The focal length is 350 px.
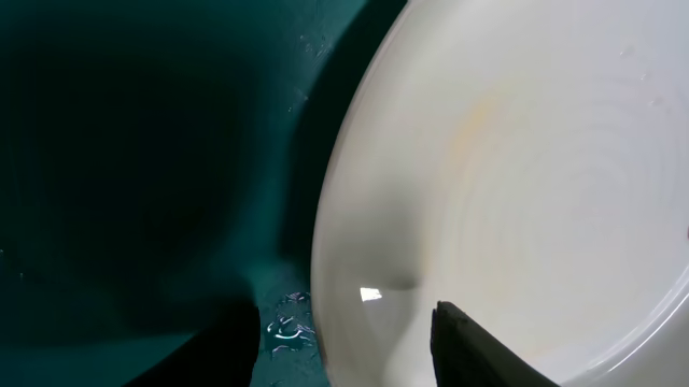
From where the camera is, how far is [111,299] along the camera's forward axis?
85mm

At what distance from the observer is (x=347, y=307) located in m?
0.10

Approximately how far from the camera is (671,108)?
11.8cm

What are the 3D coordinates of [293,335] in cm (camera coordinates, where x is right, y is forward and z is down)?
(-1.6, 10.4, 4.2)

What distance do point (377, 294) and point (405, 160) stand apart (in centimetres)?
4.1

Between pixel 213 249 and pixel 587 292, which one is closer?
pixel 213 249

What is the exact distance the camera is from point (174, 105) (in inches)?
3.01

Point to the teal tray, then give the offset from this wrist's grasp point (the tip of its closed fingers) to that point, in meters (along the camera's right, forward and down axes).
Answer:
[292,327], offset (-0.015, 0.007, 0.005)

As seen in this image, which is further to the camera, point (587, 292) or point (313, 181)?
point (587, 292)

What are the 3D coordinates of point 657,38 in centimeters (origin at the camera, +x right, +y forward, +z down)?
(9.7, 10.8, -4.9)

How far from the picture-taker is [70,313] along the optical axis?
0.275ft

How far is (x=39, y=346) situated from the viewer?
8.4 centimetres

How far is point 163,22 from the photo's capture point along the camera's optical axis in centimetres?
7.1

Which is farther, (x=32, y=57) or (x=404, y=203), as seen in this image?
(x=404, y=203)

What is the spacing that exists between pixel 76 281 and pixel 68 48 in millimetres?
52

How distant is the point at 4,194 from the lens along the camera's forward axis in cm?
7.3

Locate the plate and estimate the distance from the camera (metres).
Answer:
[517,183], 0.110 metres

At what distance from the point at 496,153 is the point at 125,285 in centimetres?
10.7

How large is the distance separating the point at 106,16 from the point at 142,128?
0.073 ft
